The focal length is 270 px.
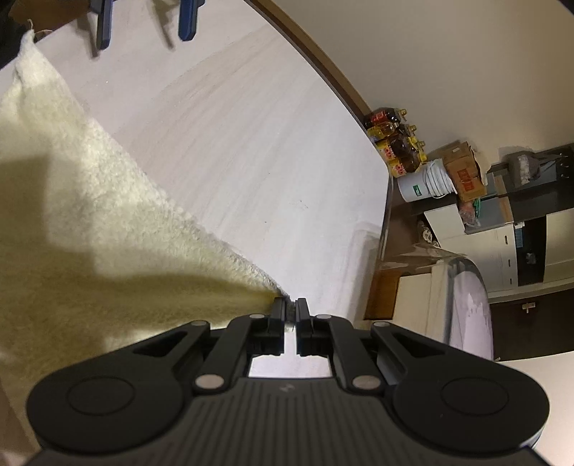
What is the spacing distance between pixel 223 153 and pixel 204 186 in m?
0.032

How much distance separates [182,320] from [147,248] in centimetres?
4.0

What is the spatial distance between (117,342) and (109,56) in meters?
0.185

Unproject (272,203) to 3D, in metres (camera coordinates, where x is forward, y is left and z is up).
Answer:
(0.205, 0.013, 0.030)

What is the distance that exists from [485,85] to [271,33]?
1.944 meters

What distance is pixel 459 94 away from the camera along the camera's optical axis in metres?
1.416

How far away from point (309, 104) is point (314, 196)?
4.44 inches

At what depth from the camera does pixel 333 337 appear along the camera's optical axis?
8.6 centimetres

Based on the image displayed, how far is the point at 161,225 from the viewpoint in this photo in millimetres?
136

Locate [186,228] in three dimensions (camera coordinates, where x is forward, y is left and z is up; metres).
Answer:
(0.146, 0.060, 0.008)

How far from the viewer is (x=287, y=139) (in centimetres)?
23.1

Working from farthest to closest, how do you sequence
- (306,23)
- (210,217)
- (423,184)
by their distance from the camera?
(423,184), (306,23), (210,217)

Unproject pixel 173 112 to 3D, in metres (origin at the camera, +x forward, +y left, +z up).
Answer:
(0.155, 0.080, 0.089)

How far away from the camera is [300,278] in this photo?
21.3 centimetres

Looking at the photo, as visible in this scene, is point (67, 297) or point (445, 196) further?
point (445, 196)

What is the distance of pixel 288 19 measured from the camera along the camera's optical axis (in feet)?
4.679

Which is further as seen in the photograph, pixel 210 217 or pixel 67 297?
pixel 210 217

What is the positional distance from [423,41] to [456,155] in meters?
0.891

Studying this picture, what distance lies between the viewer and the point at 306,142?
0.249 metres

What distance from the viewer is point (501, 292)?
2.448m

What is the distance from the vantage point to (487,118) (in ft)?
4.741

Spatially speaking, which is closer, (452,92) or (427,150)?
(452,92)

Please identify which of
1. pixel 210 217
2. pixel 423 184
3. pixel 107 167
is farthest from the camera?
pixel 423 184
